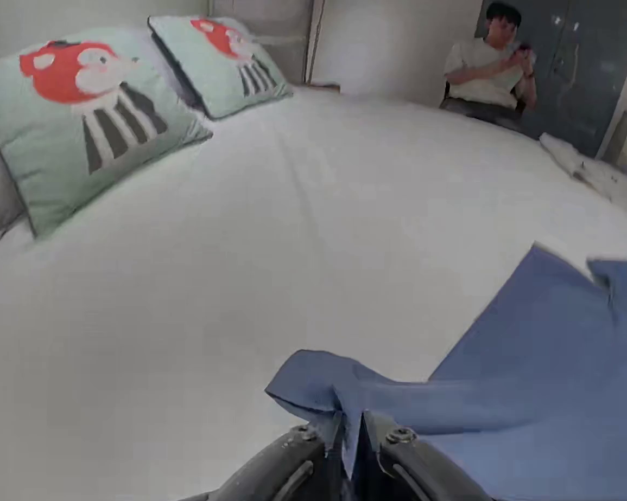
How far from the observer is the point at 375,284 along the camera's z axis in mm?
297

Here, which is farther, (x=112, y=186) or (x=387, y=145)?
(x=387, y=145)

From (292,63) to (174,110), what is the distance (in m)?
2.013

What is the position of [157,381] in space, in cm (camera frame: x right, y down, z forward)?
(-12.6, 9.7, 20.9)

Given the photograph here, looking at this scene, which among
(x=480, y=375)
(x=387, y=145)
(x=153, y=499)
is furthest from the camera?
(x=387, y=145)

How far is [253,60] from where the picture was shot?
0.867 meters

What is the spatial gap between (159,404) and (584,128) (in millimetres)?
3333

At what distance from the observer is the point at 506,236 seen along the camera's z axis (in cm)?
38.1

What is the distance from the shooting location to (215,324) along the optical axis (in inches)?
10.06

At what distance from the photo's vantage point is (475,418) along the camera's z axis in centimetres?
17.0

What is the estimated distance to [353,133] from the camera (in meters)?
0.694

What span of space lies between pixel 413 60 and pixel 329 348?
266.8 centimetres

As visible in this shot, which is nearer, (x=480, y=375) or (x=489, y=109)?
(x=480, y=375)

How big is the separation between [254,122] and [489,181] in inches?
22.29

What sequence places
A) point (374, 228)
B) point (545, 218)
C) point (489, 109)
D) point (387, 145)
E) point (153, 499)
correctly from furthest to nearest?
point (489, 109), point (387, 145), point (545, 218), point (374, 228), point (153, 499)

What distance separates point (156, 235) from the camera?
0.356 meters

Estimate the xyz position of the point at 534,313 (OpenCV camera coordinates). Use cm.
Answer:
(22.2, 5.9, 25.3)

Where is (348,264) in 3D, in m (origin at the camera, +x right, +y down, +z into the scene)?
(0.036, 0.015, 0.320)

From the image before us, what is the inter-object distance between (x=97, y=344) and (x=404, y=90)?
2.726m

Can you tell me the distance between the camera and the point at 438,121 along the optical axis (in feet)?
2.958

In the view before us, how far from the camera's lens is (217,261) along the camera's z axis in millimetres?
319

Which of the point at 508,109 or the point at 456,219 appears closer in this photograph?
the point at 456,219

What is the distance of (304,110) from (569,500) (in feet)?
3.173
